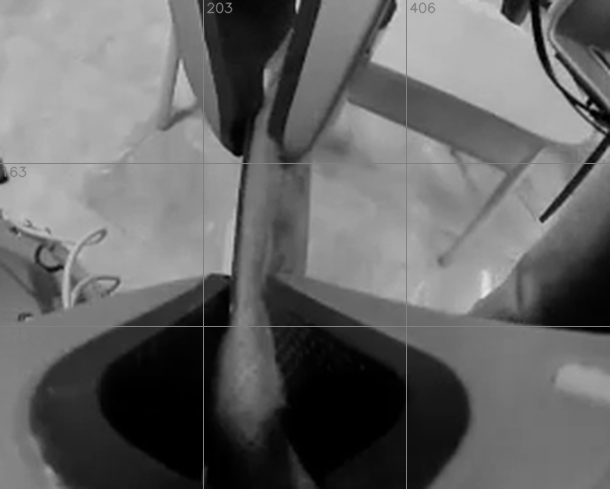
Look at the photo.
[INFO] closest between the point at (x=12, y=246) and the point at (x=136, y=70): The point at (x=12, y=246).
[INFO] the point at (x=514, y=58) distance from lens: 0.680 m.
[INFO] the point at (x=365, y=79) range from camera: 0.543 m.
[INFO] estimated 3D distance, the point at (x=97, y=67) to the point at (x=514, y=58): 1.220 m.
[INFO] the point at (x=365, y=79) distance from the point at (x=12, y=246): 0.571 m.
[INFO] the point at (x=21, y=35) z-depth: 0.851 m.
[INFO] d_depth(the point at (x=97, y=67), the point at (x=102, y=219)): 0.168 m.
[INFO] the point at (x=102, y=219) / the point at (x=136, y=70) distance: 0.564 m.
